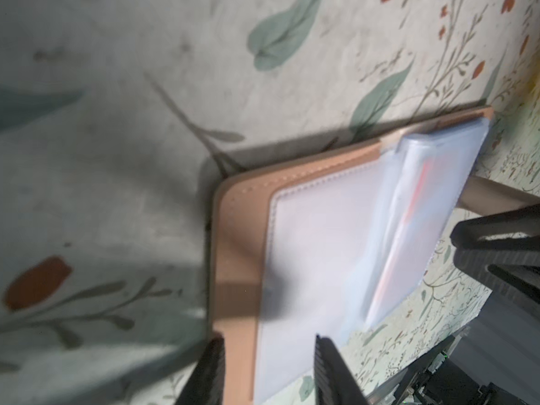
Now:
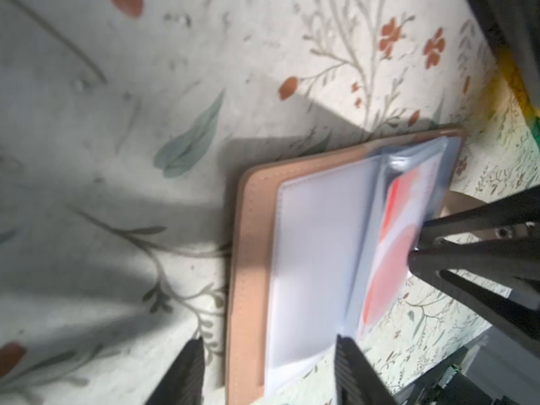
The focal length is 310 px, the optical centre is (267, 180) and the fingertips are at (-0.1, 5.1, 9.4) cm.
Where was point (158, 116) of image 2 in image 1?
out of view
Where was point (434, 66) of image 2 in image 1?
[507, 11]
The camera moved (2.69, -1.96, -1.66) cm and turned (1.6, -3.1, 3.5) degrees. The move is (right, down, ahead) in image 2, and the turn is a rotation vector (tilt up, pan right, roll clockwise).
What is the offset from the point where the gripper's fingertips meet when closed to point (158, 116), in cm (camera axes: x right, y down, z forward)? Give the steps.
Match in image 1: out of view, so can't triangulate
Depth ≈ 7.5 cm
Right of the camera = (x - centre x) * depth / focal length = (158 - 267) * 7.5 / 310 = -2.6 cm
Down from the camera = (y - centre y) * depth / focal length = (116 - 180) * 7.5 / 310 = -1.5 cm
From the fingertips = (right, down, depth) - fingertips = (-2.6, -1.5, 7.5) - (-0.1, 5.1, 9.4) = (-2.5, -6.6, -1.9) cm
If I closed now, would that point be between the fingertips? no
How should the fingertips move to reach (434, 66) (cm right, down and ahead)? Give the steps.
Match in image 1: (507, 11)
Lens distortion: small
Corrected for the turn = (507, 11) rotated by (-1.6, 3.1, -3.5) degrees = (520, 0)
Shift in x = 520 - 434 = 86 px
Pixels from centre = 520 - 267 = 253 px
Depth = (focal length * move right - pixels from centre * move ahead) / shift = (310 * 2.69 - 253 * (-1.66)) / 86 = (833.9 - (-419.98)) / 86 = 1253.88 / 86 = 14.6 cm
Right of the camera ≈ 7.9 cm
Down from the camera ≈ -5.0 cm
From the fingertips = (right, down, depth) - fingertips = (7.9, -5.0, 14.6) - (-0.1, 5.1, 9.4) = (8.0, -10.1, 5.2) cm
If I closed now, would that point be between the fingertips? no
